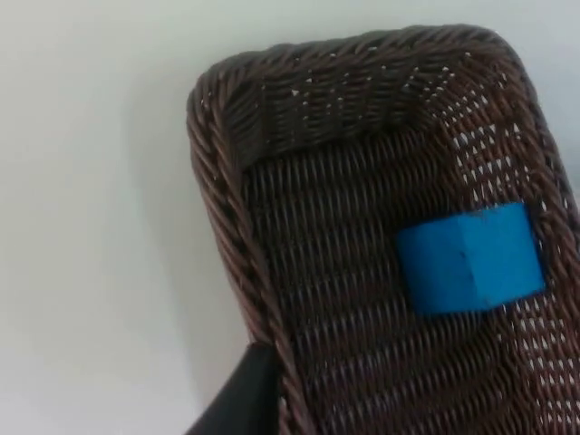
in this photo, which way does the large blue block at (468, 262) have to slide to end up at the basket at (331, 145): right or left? left
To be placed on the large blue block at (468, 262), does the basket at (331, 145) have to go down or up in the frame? down
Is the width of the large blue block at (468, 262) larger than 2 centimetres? yes
